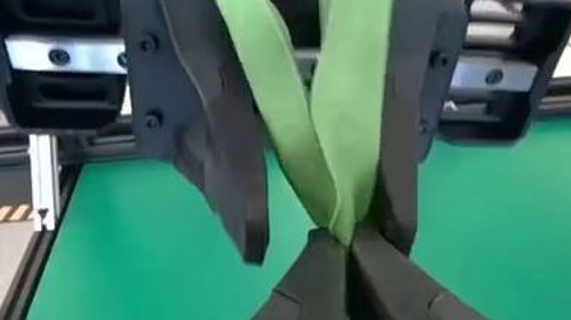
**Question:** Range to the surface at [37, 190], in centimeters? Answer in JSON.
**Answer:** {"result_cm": 46.9}

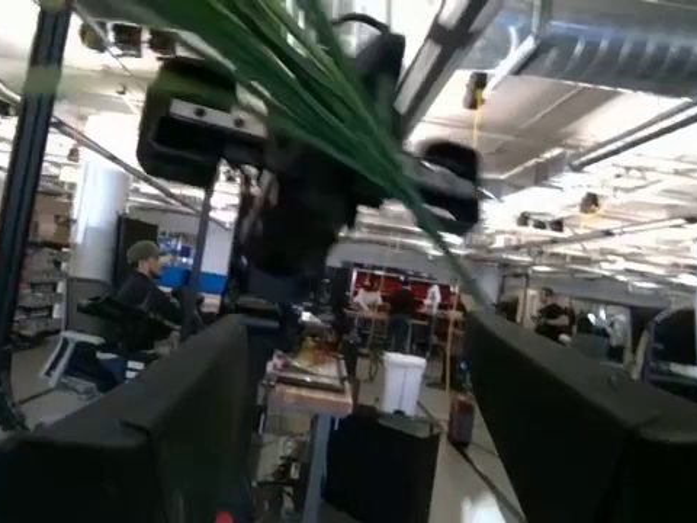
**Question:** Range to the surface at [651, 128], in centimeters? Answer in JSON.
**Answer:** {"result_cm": 368.9}

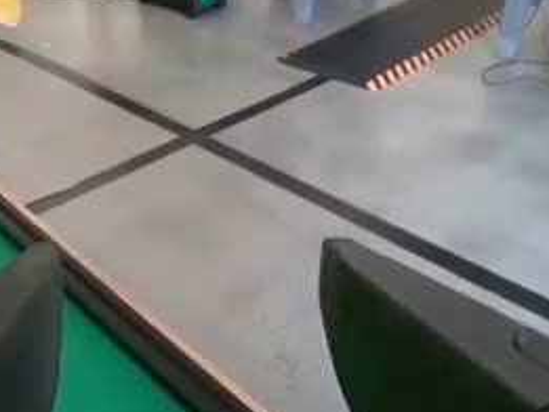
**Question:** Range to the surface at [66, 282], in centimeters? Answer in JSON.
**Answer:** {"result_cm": 48.3}

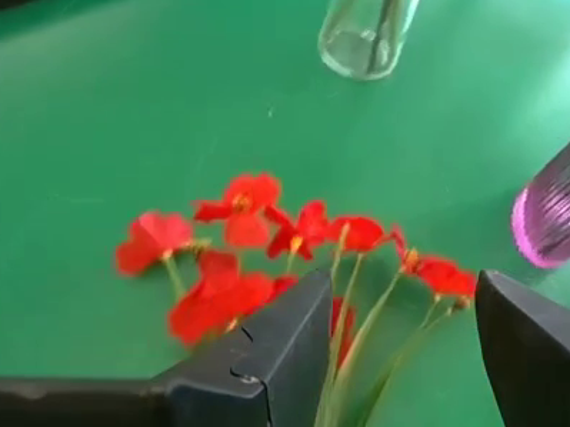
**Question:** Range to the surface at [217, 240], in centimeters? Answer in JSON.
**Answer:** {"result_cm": 24.5}

